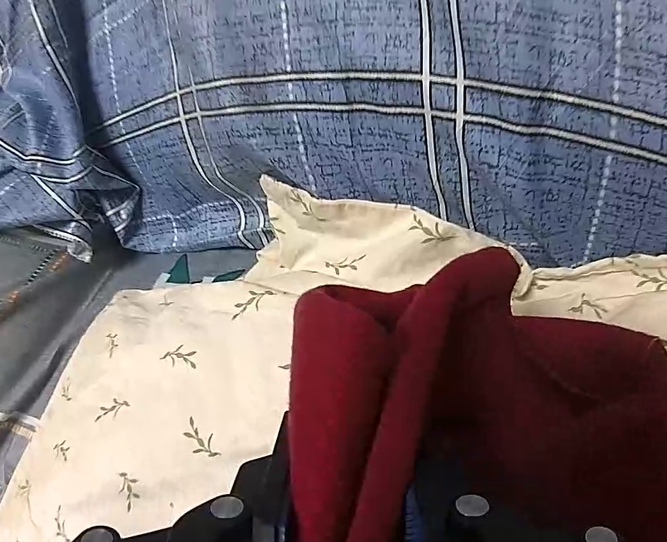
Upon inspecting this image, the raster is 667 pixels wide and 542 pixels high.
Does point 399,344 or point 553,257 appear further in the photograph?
point 553,257

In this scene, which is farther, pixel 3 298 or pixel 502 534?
pixel 3 298

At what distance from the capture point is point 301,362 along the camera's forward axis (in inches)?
3.84

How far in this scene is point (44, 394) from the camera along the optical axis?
0.270 meters

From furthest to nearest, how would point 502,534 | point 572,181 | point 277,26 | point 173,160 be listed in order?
point 173,160, point 277,26, point 572,181, point 502,534

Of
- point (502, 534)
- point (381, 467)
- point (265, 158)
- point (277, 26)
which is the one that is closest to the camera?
point (502, 534)

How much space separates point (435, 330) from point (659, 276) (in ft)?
0.453

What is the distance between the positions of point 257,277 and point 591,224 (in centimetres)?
18.1

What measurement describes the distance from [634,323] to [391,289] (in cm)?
12.0

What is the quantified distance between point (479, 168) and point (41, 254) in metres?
0.323

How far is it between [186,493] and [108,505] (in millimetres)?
51

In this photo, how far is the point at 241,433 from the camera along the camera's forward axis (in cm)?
18.4

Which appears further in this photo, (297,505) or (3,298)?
(3,298)

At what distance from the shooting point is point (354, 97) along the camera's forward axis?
193 millimetres

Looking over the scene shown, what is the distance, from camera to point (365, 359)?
9.5cm

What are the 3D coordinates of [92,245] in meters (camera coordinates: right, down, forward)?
(-0.197, -0.025, 0.317)

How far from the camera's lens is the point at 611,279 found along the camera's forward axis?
177mm

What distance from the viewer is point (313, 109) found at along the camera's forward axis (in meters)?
0.204

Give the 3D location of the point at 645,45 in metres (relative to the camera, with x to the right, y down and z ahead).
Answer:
(0.121, -0.093, 0.121)

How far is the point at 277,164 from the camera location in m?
0.230

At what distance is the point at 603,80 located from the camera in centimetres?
13.7

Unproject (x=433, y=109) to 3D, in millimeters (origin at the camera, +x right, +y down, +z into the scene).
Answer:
(43, -72, 178)
